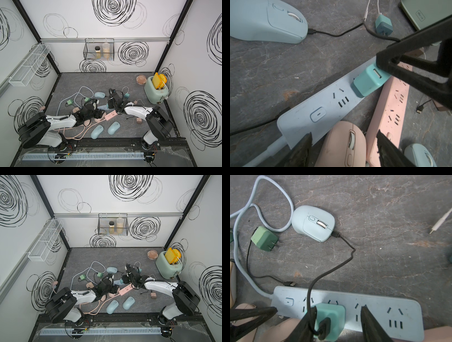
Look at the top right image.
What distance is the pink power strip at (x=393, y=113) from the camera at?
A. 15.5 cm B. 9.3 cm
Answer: A
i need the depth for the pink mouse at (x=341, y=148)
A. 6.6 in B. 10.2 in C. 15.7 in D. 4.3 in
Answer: D
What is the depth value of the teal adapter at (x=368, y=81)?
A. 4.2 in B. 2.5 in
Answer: A
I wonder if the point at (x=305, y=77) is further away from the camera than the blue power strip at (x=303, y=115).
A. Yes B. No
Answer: A
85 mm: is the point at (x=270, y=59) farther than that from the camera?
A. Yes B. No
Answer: A
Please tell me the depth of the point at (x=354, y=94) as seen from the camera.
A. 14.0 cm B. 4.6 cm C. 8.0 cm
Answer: A
